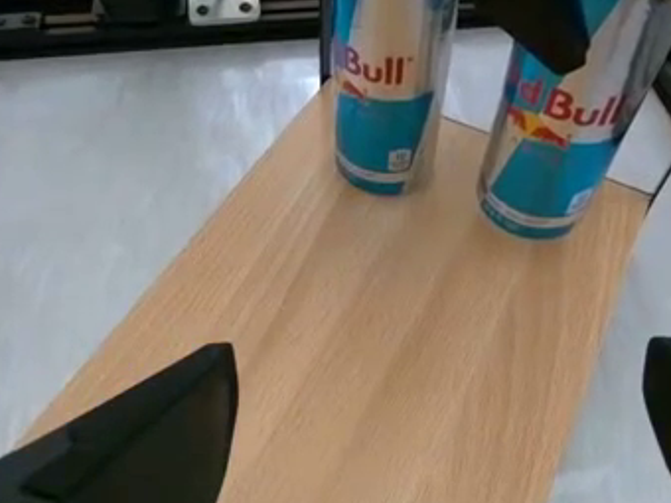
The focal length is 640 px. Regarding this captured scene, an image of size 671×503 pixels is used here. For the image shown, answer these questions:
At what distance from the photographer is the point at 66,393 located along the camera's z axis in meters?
0.270

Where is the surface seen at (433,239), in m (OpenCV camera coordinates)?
(0.049, -0.006, 0.314)

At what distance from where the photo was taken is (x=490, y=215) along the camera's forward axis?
317mm

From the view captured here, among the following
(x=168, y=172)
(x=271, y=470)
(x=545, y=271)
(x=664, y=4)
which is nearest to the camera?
(x=664, y=4)

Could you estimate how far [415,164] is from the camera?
31.7 cm

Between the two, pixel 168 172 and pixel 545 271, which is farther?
pixel 168 172

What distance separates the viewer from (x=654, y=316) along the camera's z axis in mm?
346

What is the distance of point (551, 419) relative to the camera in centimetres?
25.9

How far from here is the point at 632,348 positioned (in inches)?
13.18

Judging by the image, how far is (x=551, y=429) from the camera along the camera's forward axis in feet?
0.843

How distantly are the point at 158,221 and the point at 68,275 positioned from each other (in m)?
0.059

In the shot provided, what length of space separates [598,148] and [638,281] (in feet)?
0.474

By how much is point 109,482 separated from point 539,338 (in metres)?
0.245

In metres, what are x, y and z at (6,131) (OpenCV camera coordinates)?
(-0.219, -0.080, 0.440)

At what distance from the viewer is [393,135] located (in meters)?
0.298

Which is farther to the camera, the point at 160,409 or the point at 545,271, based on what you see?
the point at 545,271

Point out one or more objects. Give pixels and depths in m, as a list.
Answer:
- shelf (381, 391): 0.268 m

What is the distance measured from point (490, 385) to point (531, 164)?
0.316 feet
